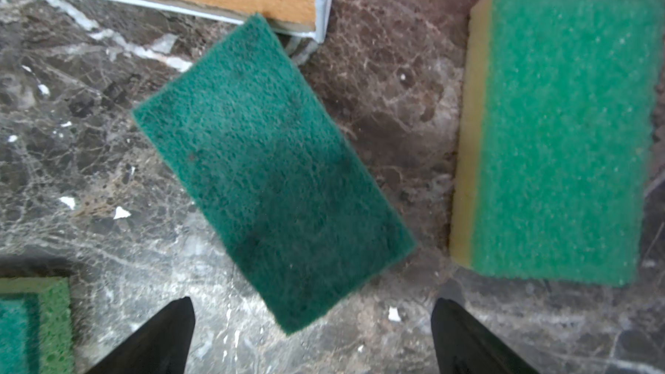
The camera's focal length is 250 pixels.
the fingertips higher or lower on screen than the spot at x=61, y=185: lower
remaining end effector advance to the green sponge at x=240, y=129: 4.3 centimetres
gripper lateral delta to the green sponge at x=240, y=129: 3.1 centimetres to the left
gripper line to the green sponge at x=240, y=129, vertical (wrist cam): 5.4 centimetres up
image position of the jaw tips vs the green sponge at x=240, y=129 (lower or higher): lower
